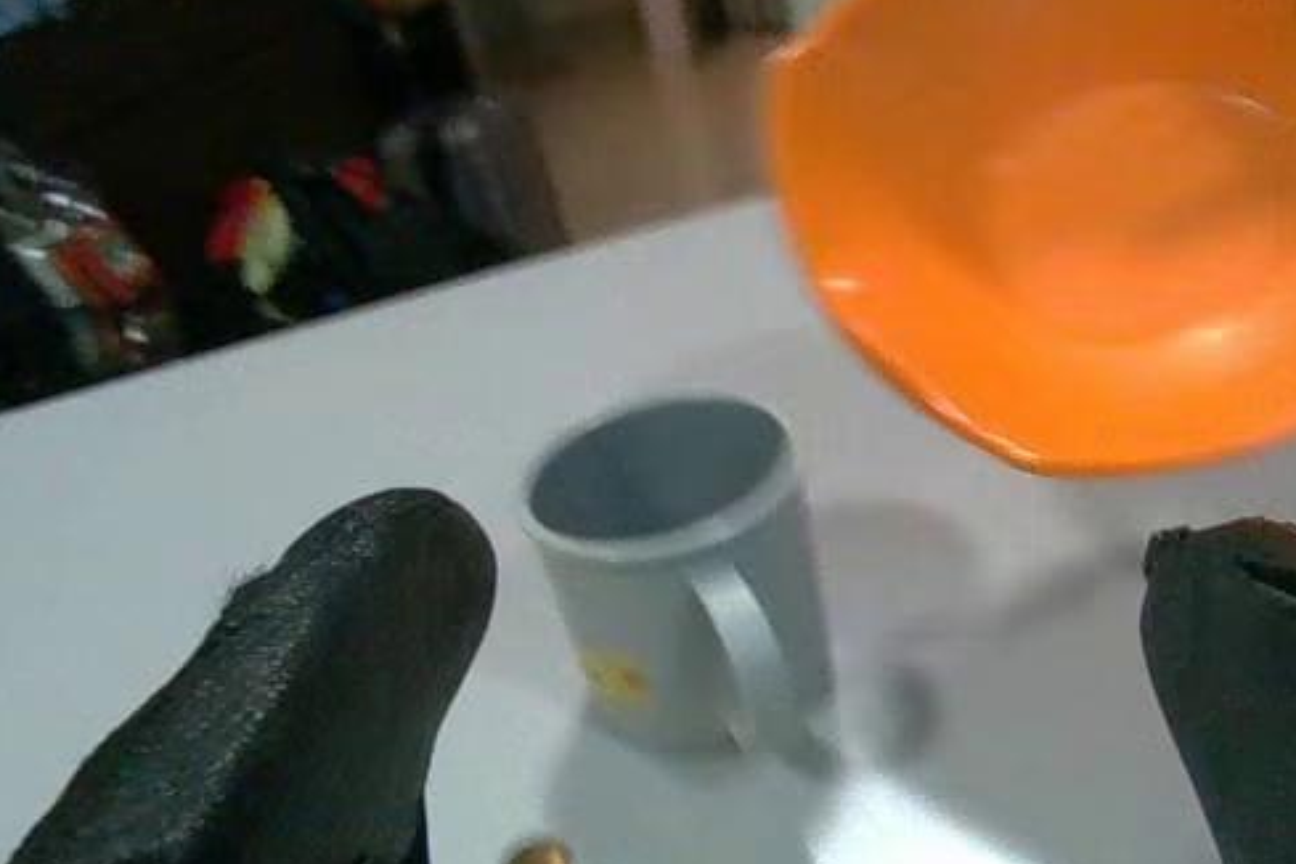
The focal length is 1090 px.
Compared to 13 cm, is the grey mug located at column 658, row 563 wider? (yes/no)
No.

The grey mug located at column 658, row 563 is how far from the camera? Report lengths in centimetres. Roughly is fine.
Roughly 27 cm from the viewpoint.

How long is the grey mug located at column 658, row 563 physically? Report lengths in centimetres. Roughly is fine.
It comes to about 11 cm.

